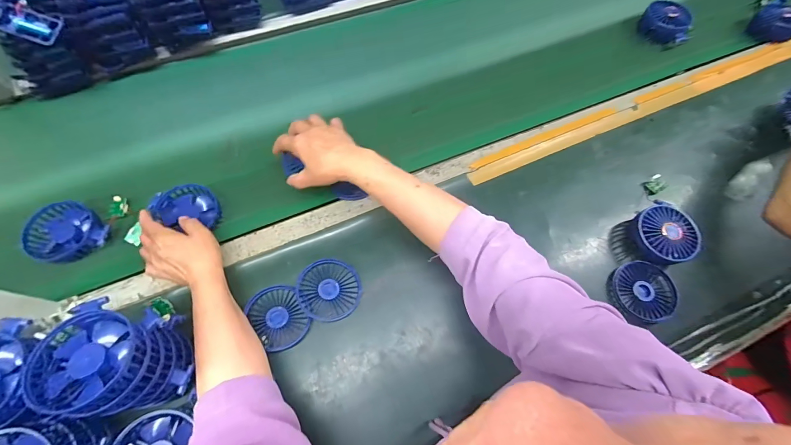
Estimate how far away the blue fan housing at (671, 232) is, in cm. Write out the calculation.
Opposite edges: (631, 233), (700, 233)
Real size: about 10.6 cm
Apparent size = 700 - 631 = 69 px
Focal length: about 350 px
Distance from the camera = focal length * real size / apparent size = 350 * 10.6 / 69 = 53.8 cm
